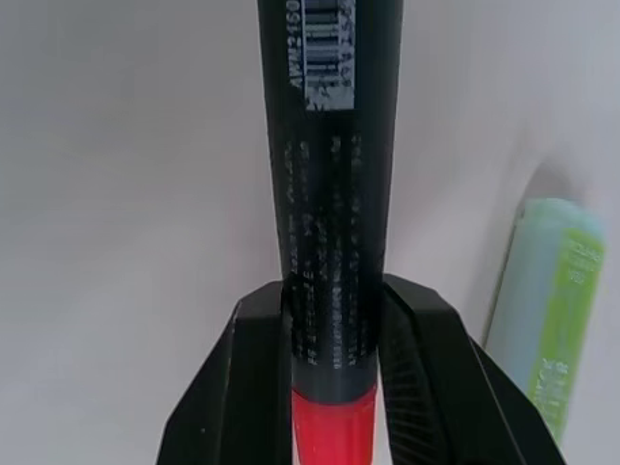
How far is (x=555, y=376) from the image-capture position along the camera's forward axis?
0.451 feet

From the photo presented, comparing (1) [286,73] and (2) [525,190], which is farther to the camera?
(2) [525,190]

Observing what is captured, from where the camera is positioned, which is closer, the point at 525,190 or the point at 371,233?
the point at 371,233

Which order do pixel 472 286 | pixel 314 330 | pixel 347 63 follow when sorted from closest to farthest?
pixel 347 63 → pixel 314 330 → pixel 472 286

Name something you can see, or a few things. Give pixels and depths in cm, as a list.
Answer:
- marker (328, 128): 6.8 cm
- green stick (548, 311): 13.7 cm

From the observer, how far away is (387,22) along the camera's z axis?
0.065 m

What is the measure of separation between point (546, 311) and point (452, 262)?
3.1 cm

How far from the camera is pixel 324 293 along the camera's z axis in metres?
0.084

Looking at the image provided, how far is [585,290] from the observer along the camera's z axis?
14.1 cm

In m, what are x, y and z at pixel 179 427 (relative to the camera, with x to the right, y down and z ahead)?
(-0.016, 0.023, 0.063)

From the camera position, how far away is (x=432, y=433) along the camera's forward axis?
0.063 metres

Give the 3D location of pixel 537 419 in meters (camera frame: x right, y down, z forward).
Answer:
(0.027, 0.023, 0.063)

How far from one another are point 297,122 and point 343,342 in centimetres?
4.0

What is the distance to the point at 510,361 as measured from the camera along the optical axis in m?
0.138

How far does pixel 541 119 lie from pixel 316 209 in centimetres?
9.3

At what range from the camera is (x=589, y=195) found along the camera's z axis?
151mm

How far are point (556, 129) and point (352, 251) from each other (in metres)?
0.093

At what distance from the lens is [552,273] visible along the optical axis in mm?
138
